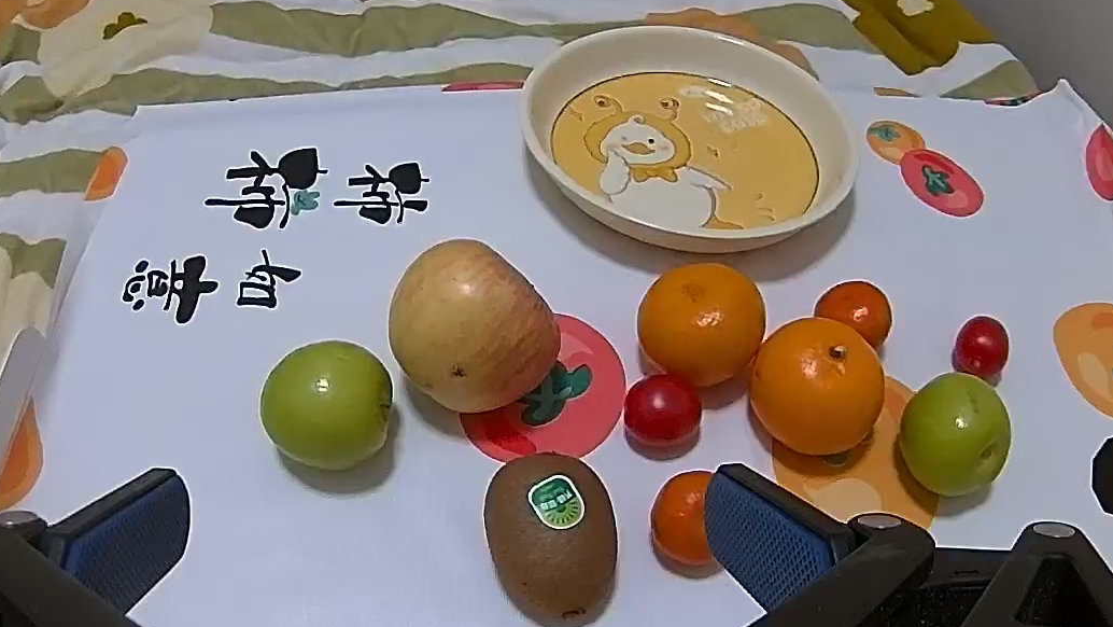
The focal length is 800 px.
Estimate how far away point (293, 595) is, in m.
0.300
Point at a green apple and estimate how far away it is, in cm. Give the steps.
Location: (326, 404)
Endpoints: (259, 406), (393, 406)
Size in pixels = 393 − 259 = 134 px
True size ≈ 5.4 cm
Depth = focal length × true size / size in pixels = 800 × 5.4 / 134 = 32.2 cm
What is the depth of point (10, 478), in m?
0.327
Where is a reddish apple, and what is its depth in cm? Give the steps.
Location: (472, 339)
Endpoints: (405, 269), (527, 392)
Size in pixels = √((527 − 405)² + (392 − 269)²) = 173 px
True size ≈ 7.1 cm
Depth = focal length × true size / size in pixels = 800 × 7.1 / 173 = 32.8 cm
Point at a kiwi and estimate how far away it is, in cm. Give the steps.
Location: (550, 539)
Endpoints: (491, 556), (616, 525)
Size in pixels = √((616 − 491)² + (556 − 525)²) = 129 px
True size ≈ 4.7 cm
Depth = focal length × true size / size in pixels = 800 × 4.7 / 129 = 29.1 cm
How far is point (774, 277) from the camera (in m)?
0.394
